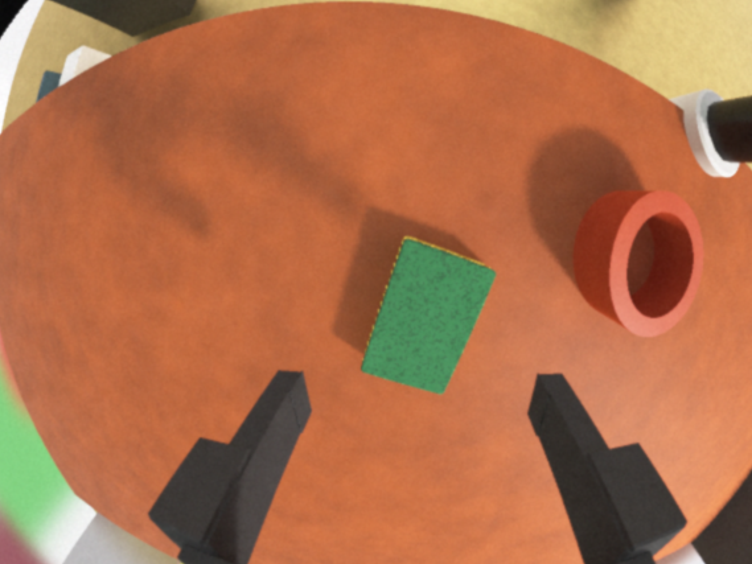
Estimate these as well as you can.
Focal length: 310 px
1. Figure out whether the roll of tape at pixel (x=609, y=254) lies left or right of the hand.
In this image, the roll of tape sits on the gripper's right.
2. Would a 20 centimeters advance of the TCP along its approach vector fall short of point (x=221, y=246)? True or false?
False
3. Point (x=324, y=83) is the target. How far do I shift sideways and vertically to align (cm)? Roughly is fine.
The alignment correction needed for point (x=324, y=83) in the tool frame is 7 centimeters left and 16 centimeters up.
4. Which way is point (x=131, y=153) from the fingertips, left or right, and how far (cm)? Roughly is fine.
The lateral offset of point (x=131, y=153) from the gripper fingertips is 25 centimeters left.
5. alignment move for point (x=221, y=246) (cm)? Roughly is fine.
Aligning the claw with point (x=221, y=246) in the gripper's own frame takes 15 centimeters left and 5 centimeters up.
6. Up or down relative to the camera picture to get the arm pointing at the roll of tape?
To be aimed dead at the roll of tape, I should move in my camera view up.
